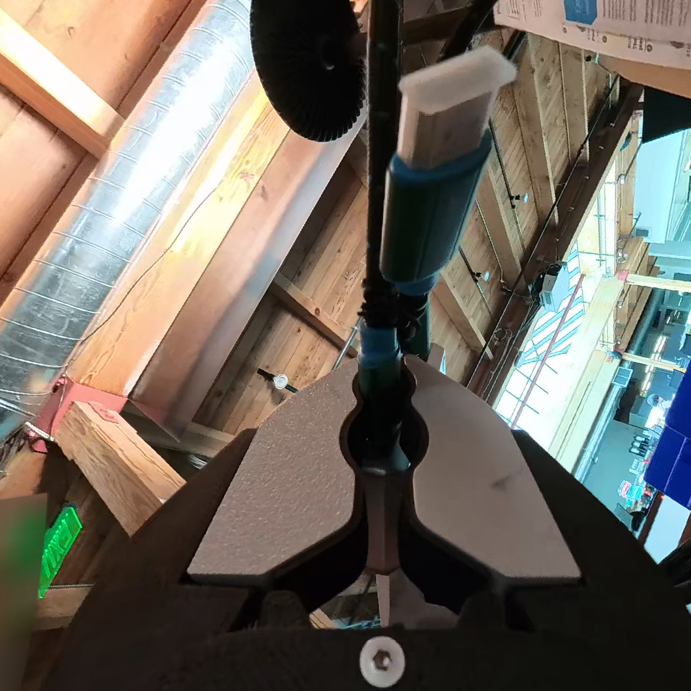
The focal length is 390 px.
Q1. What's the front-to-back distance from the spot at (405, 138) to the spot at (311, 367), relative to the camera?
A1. 3.59 m

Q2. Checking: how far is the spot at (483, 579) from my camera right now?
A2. 0.06 m

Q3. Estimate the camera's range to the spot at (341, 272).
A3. 3.63 m

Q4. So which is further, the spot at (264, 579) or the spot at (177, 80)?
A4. the spot at (177, 80)

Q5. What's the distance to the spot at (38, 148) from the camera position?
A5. 2.12 m

